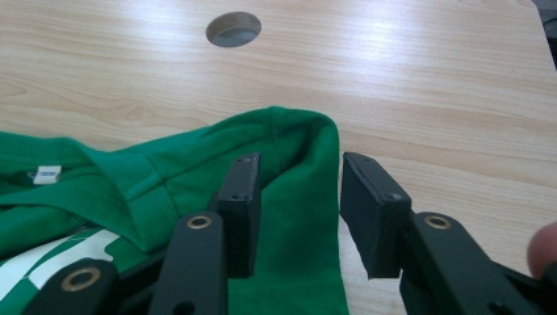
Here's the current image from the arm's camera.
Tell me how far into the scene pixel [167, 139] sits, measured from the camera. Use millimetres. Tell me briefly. 197 millimeters, roughly.
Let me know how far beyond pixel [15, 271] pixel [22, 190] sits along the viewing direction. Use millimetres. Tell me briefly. 44 millimeters, approximately.
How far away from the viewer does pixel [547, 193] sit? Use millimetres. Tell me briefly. Depth: 163 millimeters.
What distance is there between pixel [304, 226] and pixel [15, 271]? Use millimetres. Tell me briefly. Best guess: 148 millimeters.
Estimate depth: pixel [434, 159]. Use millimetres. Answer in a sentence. I'd say 179 millimeters.
